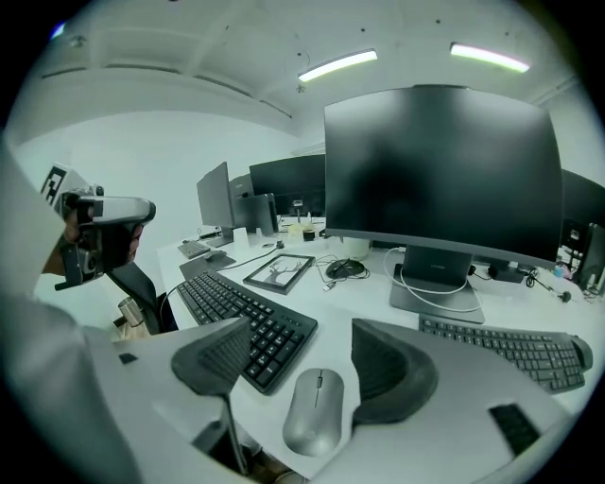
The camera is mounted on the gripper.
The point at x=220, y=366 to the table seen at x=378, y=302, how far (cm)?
Approx. 30 cm.
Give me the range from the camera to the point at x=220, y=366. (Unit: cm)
Approx. 6 cm.
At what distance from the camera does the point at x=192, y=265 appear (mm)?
Approx. 549 mm.
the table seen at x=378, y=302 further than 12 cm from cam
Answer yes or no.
Yes.
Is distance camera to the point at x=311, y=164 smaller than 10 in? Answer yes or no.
No.
